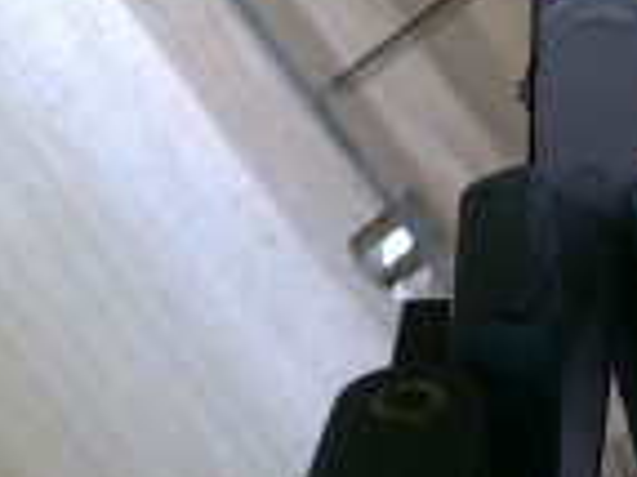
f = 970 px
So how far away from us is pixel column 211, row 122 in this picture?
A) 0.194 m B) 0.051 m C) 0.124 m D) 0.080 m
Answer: A
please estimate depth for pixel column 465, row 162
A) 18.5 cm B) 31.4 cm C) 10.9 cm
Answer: A
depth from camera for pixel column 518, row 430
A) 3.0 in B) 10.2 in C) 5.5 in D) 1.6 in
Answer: A
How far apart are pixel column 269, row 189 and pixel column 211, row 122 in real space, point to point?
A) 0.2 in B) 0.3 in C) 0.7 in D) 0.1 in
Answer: C
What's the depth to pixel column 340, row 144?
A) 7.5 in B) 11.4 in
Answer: A
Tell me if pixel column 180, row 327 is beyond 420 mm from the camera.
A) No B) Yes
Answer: A
